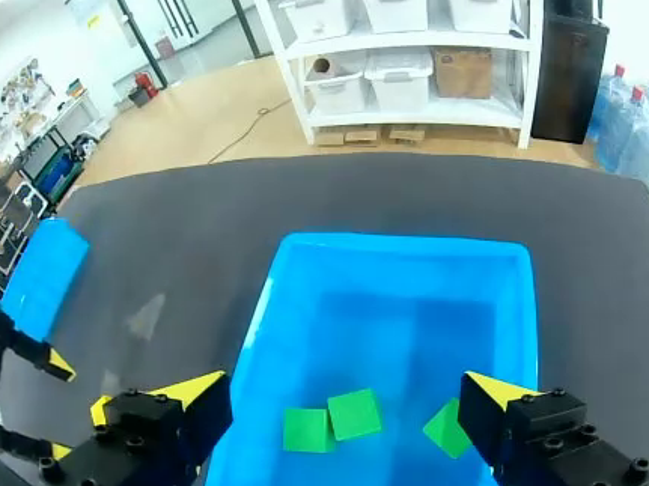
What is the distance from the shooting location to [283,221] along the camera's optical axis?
346mm

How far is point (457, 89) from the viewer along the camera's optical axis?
1.302 meters

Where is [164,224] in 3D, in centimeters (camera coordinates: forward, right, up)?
(41.8, -23.0, 2.9)

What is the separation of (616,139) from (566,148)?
0.975ft

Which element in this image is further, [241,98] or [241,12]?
[241,12]

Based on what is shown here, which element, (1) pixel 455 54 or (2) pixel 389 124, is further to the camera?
(2) pixel 389 124

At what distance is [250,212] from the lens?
37.1cm

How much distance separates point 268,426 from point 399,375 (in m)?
0.103

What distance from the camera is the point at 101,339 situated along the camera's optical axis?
332 mm

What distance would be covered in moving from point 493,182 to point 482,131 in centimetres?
133.1

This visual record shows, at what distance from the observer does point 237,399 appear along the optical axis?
0.173m

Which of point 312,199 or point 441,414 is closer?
point 441,414

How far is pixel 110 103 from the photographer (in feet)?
12.051

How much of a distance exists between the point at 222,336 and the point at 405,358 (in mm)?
170

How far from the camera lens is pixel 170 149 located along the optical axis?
2249 mm

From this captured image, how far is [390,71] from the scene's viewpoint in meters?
1.224

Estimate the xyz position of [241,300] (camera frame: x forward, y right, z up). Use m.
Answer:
(0.301, -0.081, -0.055)
